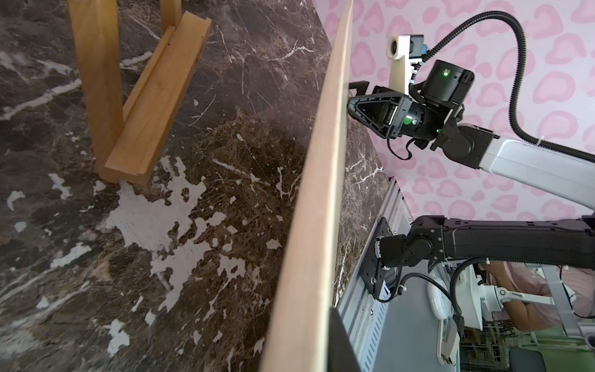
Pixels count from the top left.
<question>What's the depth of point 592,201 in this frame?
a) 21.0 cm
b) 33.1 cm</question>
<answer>b</answer>
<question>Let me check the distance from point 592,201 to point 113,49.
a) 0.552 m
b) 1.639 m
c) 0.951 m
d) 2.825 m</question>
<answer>a</answer>
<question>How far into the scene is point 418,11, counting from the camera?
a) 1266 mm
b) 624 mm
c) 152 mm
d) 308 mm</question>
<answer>b</answer>
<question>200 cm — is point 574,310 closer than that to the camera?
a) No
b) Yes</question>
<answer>b</answer>
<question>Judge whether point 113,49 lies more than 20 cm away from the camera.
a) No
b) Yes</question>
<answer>a</answer>
